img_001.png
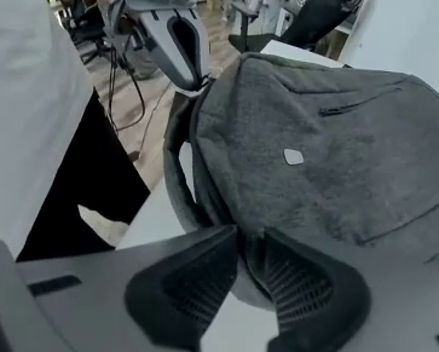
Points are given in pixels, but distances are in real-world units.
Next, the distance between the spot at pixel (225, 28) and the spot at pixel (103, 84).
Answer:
Approximately 233.2 cm.
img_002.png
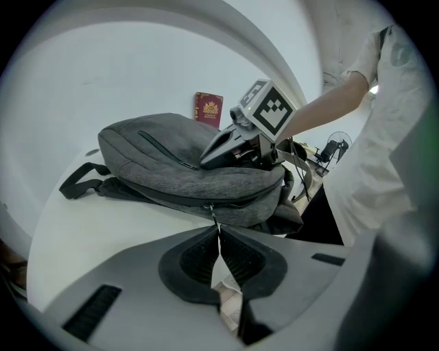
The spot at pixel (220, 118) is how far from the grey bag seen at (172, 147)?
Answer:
Estimated: 50.7 cm.
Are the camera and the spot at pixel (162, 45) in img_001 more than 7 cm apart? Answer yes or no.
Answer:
Yes.
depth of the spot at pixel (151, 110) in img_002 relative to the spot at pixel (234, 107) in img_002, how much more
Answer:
It's 21.8 cm deeper.
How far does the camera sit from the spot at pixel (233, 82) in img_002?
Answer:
I'd say 56.0 cm.
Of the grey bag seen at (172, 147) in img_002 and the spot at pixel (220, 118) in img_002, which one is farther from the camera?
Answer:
That would be the spot at pixel (220, 118) in img_002.
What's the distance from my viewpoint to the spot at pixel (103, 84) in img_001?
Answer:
Somewhere near 148.4 cm.
